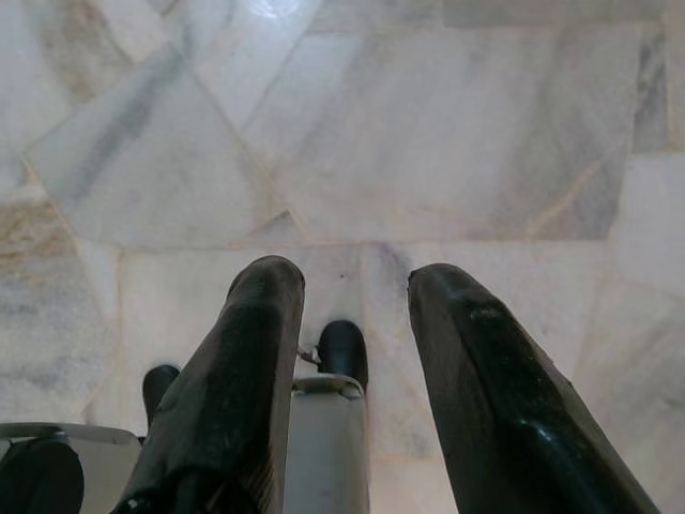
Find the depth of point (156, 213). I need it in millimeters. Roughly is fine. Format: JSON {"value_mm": 671}
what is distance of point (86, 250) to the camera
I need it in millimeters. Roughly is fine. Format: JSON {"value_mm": 677}
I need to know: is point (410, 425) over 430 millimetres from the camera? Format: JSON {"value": true}
